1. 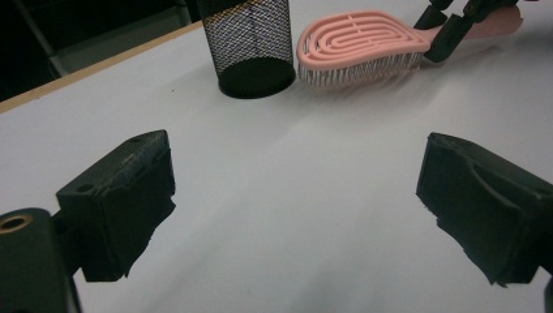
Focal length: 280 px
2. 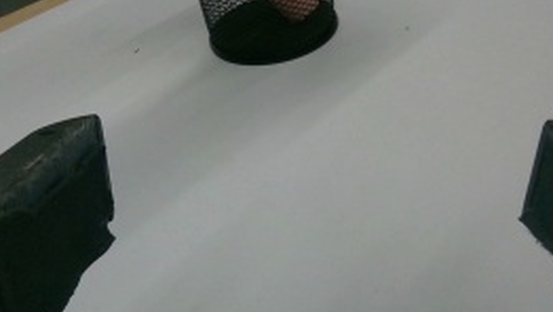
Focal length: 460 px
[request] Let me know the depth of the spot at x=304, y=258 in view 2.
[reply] 16.4 centimetres
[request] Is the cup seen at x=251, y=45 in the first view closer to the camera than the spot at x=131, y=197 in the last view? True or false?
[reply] false
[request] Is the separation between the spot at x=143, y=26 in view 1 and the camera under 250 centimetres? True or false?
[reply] true
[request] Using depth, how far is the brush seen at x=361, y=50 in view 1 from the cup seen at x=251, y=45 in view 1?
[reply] 9.5 centimetres
